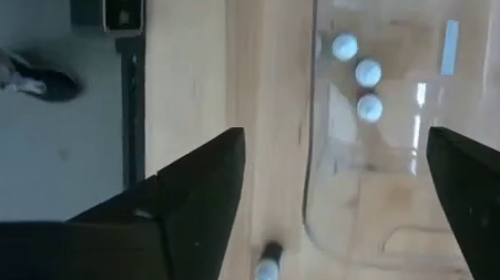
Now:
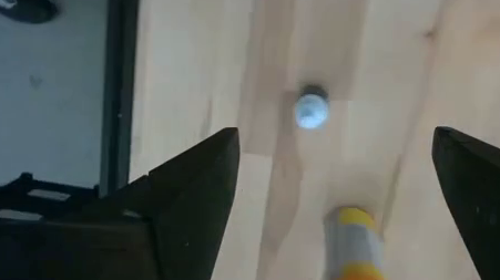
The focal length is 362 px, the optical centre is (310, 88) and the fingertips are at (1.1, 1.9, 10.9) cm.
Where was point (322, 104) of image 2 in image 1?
[274, 270]
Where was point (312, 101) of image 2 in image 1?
[266, 269]
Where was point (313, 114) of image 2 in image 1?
out of view
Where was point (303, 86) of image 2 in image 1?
[265, 243]
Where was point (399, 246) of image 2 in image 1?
out of view
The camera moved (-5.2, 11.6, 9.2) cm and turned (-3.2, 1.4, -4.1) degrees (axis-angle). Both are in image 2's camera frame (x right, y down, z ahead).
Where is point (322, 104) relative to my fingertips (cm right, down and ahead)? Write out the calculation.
Same point in image 1: (274, 270)
Lens distortion: small
With the camera's turn undone = (274, 270) rotated by (3.2, -1.4, 4.1) degrees = (254, 243)
Shift in y = 243 - 104 = 139 px
Pixels from centre = 243 - 88 = 155 px
Depth = (focal length · move down - pixels from centre · move ahead) / shift = (362 · 11.6 - 155 · 9.2) / 139 = (4199.2 - 1426) / 139 = 2773.2 / 139 = 20.0 cm
Right of the camera = (x - centre x) · depth / focal length = (322 - 310) · 20.0 / 362 = 0.7 cm
Down from the camera = (y - centre y) · depth / focal length = (104 - 88) · 20.0 / 362 = 0.9 cm
From the fingertips = (right, down, depth) - fingertips = (0.7, 0.9, 20.0) - (1.1, 1.9, 10.9) = (-0.4, -1.0, 9.1) cm
If I closed now, would that point be between the fingertips? no
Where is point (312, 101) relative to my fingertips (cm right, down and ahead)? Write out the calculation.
Same point in image 1: (266, 269)
Lens distortion: small
With the camera's turn undone = (266, 269) rotated by (3.2, -1.4, 4.1) degrees = (246, 241)
Shift in y = 241 - 101 = 140 px
Pixels from centre = 241 - 88 = 153 px
Depth = (focal length · move down - pixels from centre · move ahead) / shift = (362 · 11.6 - 153 · 9.2) / 140 = (4199.2 - 1407.6) / 140 = 2791.6 / 140 = 19.9 cm
Right of the camera = (x - centre x) · depth / focal length = (312 - 310) · 19.9 / 362 = 0.1 cm
Down from the camera = (y - centre y) · depth / focal length = (101 - 88) · 19.9 / 362 = 0.7 cm
From the fingertips = (right, down, depth) - fingertips = (0.1, 0.7, 19.9) - (1.1, 1.9, 10.9) = (-1.0, -1.2, 9.0) cm
If I closed now, would that point be between the fingertips? no
